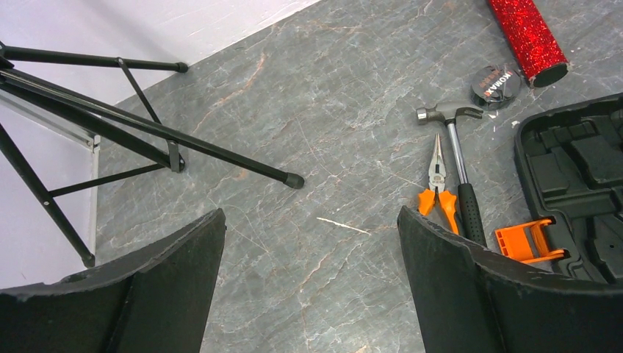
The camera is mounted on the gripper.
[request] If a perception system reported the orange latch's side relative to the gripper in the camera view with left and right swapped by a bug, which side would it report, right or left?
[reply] Left.
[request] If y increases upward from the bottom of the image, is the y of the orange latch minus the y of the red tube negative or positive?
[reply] Negative.
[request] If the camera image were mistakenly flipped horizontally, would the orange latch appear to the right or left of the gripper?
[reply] Left.
